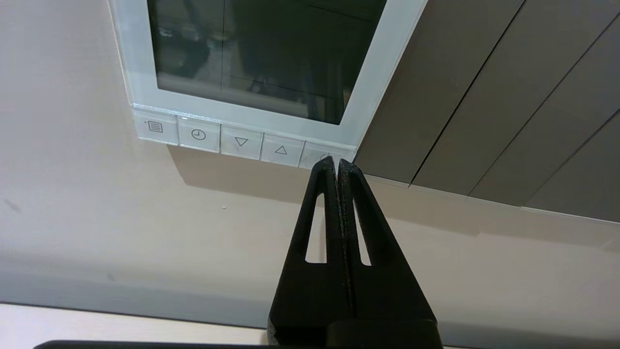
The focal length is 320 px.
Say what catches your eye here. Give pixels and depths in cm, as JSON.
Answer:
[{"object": "buttons", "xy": [242, 141], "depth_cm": 12.4}, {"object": "dark screen", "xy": [261, 54], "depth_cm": 10.0}]

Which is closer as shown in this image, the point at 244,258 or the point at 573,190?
the point at 573,190

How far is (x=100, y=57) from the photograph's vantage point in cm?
11.9

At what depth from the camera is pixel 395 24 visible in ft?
0.306

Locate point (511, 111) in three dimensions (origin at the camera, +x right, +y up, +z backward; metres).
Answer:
(0.075, 0.025, -0.116)

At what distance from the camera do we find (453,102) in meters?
0.114

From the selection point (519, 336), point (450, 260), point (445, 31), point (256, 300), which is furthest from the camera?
point (519, 336)

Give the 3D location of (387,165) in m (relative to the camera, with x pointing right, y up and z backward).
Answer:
(0.033, 0.006, -0.134)

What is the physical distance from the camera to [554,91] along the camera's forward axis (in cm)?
11.0

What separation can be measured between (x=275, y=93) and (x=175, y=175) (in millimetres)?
85

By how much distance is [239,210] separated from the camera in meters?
0.185

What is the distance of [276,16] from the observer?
0.092 metres

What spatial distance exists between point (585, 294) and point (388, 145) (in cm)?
25.5

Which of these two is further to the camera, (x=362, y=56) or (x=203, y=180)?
(x=203, y=180)

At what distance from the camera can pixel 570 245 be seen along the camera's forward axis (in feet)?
0.668

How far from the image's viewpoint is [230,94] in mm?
110

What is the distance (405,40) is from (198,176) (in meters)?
0.119

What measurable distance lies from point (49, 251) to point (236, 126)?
0.668 ft
